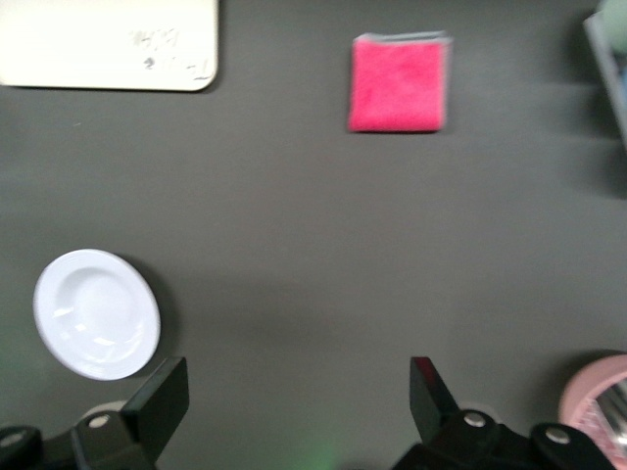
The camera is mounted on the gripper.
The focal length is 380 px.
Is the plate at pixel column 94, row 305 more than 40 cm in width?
no

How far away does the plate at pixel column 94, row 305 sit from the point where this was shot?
25.0 in

